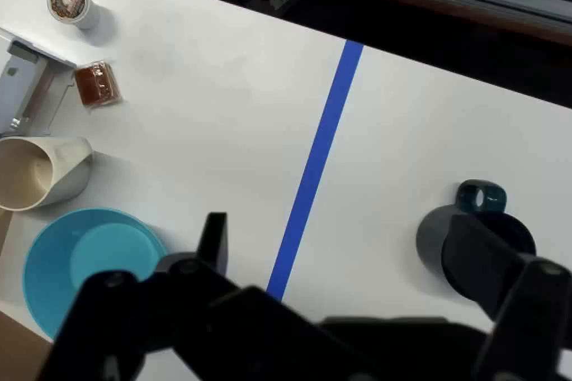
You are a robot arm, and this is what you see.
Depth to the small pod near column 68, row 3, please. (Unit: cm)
50.6 centimeters.
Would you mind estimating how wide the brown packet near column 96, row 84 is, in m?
0.052 meters.
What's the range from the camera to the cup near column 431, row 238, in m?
0.486 meters.
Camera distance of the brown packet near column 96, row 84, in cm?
53.7 centimeters.
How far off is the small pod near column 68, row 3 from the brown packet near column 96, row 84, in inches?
3.9 inches.
